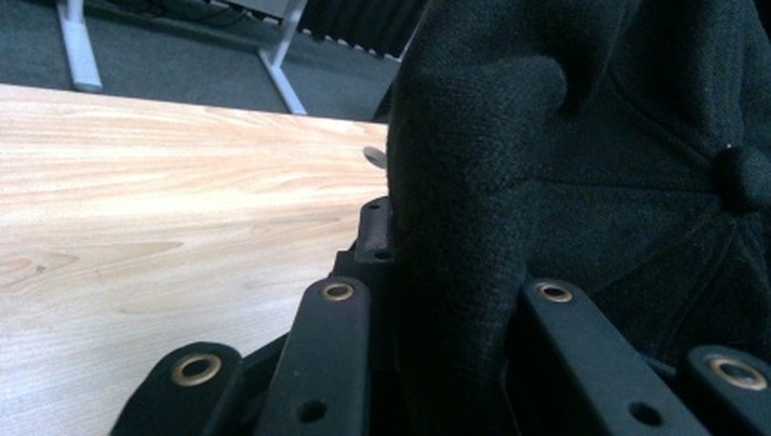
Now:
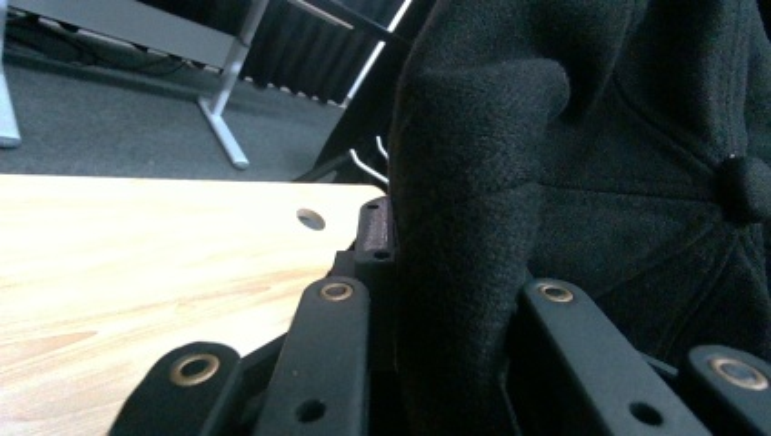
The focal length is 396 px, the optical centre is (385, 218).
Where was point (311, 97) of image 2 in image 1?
[368, 50]
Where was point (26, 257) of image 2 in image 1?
[118, 170]
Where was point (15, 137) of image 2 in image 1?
[97, 84]
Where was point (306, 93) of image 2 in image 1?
[363, 46]
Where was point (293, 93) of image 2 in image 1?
[350, 46]
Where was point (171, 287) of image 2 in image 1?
[247, 210]
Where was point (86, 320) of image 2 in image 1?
[172, 232]
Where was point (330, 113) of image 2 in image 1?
[387, 67]
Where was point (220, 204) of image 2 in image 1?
[290, 136]
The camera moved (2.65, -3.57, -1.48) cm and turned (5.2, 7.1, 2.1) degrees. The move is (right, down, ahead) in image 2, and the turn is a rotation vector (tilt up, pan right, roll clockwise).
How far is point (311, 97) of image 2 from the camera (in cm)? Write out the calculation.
In image 1: (368, 50)
Lens distortion: small
Without the rotation = (368, 50) rotated by (-5.2, -7.1, -2.1) degrees = (314, 91)
Shift in y = 91 - 97 = -6 px, too small to triangulate
Depth ≈ 259.1 cm
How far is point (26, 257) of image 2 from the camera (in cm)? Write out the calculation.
In image 1: (118, 170)
Lens distortion: small
Without the rotation = (118, 170) rotated by (-5.2, -7.1, -2.1) degrees = (41, 215)
Shift in y = 215 - 257 = -42 px
Pixels from centre = 215 - 218 = -3 px
Depth = (focal length × move down - pixels from centre × move ahead) / shift = (396 × (-3.57) - (-3) × (-1.48)) / (-42) = (-1413.72 - 4.44) / (-42) = -1418.16 / (-42) = 33.8 cm
